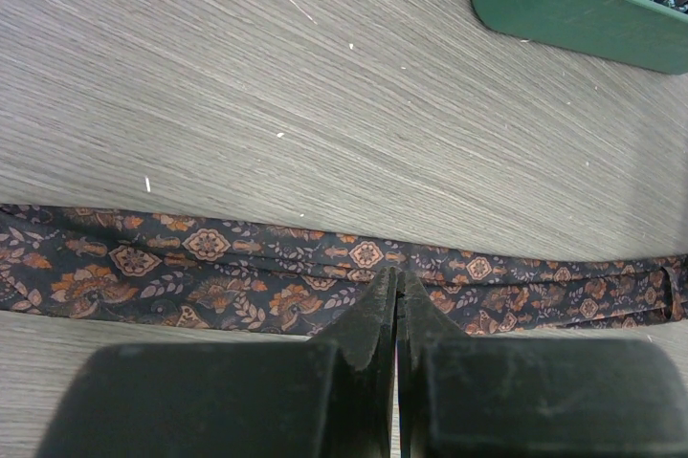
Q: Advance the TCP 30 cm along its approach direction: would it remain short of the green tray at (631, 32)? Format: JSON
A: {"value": false}
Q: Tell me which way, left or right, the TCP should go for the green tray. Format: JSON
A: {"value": "right"}
